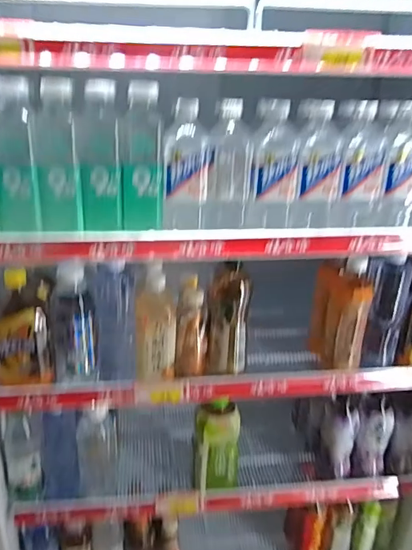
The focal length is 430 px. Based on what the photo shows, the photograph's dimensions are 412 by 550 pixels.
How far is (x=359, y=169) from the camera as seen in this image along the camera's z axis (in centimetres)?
62.7

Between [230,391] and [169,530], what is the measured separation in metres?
0.372

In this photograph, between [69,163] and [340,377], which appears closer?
[69,163]

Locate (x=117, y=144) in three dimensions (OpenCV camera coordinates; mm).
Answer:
(-120, -176, 576)

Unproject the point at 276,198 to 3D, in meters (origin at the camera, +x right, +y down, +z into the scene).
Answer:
(0.100, -0.111, 0.628)

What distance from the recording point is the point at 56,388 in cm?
70.0

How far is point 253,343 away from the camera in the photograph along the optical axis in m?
1.151

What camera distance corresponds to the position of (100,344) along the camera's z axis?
68.8 centimetres

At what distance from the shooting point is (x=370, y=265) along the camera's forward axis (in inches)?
28.92

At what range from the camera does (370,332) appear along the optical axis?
76.6cm

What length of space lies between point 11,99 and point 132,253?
25.3 centimetres

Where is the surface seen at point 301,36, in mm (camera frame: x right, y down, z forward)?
(114, -288, 529)

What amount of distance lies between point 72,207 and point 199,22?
28.8cm

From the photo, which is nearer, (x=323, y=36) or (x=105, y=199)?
(x=323, y=36)

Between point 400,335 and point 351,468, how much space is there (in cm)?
29.8

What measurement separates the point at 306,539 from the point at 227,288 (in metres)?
0.626

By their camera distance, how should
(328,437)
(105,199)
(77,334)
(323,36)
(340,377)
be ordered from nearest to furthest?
(323,36), (105,199), (77,334), (340,377), (328,437)

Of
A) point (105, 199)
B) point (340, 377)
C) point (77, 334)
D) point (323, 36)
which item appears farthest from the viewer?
point (340, 377)

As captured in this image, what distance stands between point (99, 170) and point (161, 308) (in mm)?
229

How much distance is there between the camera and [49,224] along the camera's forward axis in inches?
23.46

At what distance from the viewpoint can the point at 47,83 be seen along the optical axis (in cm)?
54.4

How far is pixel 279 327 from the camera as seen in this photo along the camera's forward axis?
111.7 cm

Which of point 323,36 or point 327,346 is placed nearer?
point 323,36
